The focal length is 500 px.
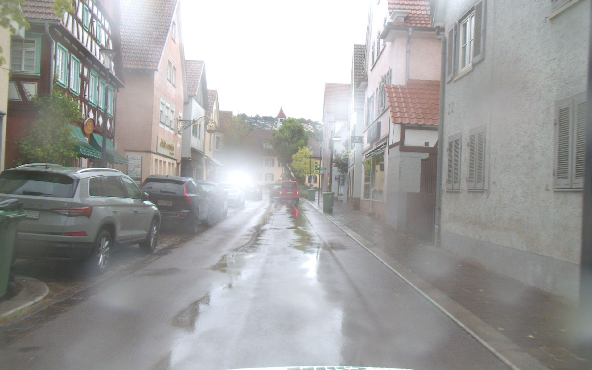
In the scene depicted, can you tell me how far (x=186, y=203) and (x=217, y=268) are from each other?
5930 millimetres

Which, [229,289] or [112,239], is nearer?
[229,289]

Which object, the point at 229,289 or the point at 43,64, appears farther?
the point at 43,64

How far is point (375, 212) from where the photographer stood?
23832mm

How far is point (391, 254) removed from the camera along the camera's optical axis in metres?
10.7

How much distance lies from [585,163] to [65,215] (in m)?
7.30

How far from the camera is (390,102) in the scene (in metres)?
18.3

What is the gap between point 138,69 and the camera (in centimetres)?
2810

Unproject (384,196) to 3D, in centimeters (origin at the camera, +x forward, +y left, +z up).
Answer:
(2121, -355, -60)

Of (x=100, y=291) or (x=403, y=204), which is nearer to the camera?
(x=100, y=291)

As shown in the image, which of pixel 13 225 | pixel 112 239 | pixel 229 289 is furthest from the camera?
pixel 112 239

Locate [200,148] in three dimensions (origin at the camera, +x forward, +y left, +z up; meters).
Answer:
(42.78, 8.66, 2.75)

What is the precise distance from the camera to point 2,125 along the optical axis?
1441 cm

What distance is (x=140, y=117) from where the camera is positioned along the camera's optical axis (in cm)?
2871

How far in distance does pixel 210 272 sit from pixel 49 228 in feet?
8.57

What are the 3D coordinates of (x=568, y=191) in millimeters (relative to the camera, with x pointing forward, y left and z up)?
(6969, -3750, -126)

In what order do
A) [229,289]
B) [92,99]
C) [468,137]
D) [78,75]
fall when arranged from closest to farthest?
[229,289] → [468,137] → [78,75] → [92,99]

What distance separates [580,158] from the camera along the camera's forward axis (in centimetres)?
669

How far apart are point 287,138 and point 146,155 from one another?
42.0 meters

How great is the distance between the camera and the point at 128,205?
907 cm

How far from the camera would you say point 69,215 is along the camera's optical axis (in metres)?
7.35

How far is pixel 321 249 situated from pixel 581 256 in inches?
238

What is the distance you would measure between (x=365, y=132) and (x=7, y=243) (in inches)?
990
